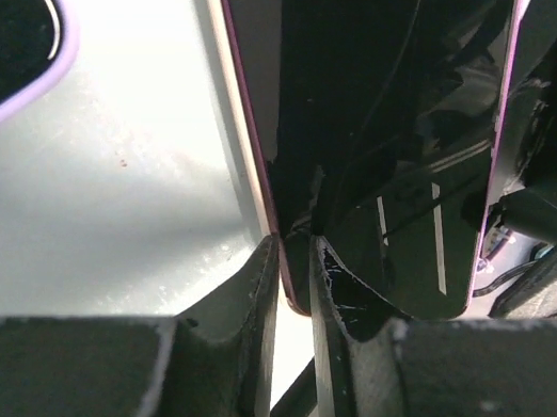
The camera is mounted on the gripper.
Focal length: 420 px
[INFO] the lavender phone case @ (67, 46) L/R: Left
[INFO] the lavender phone case @ (67, 46) camera distance: 78 mm
